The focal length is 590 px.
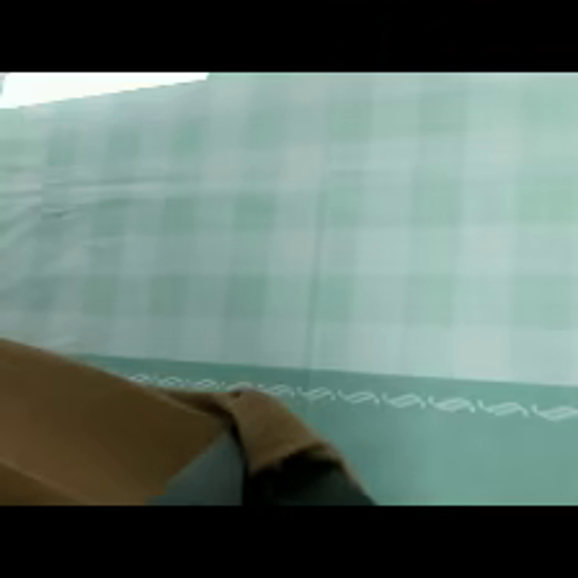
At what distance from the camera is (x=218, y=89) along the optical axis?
22.53 inches

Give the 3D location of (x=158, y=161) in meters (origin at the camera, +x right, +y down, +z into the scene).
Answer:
(-0.092, -0.159, 0.587)

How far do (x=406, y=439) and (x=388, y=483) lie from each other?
36 millimetres

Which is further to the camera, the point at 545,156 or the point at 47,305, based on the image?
the point at 47,305

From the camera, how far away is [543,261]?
1.434 feet

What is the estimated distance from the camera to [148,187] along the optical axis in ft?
1.926

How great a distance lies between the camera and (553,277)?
17.03 inches

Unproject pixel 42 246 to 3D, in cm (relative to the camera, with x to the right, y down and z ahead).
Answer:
(-22.2, -8.0, 63.1)

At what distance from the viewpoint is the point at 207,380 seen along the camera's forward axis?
20.86 inches

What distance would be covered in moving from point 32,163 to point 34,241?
0.090m

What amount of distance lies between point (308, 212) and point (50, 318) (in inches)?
11.43

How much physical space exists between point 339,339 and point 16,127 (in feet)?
1.476

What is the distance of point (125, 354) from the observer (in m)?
0.569

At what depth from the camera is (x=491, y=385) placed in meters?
0.435

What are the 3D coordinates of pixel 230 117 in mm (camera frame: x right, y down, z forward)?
(-19, -194, 562)

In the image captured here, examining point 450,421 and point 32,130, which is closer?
point 450,421

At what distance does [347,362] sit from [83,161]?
35.6 centimetres

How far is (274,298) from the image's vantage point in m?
0.517

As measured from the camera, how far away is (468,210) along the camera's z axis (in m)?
0.464

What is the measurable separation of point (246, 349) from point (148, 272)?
0.131 meters
